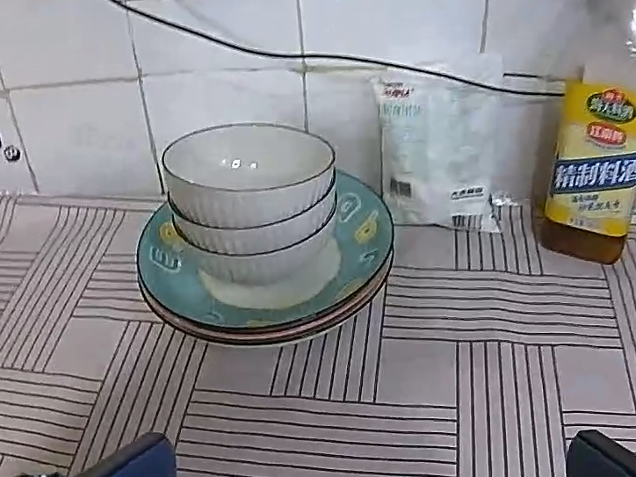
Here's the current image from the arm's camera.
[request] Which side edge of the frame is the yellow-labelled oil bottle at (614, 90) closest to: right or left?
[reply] right
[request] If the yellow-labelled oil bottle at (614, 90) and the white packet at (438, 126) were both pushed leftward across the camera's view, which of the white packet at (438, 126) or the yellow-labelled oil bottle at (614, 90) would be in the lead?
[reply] the white packet
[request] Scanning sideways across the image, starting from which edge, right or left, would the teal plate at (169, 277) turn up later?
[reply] right
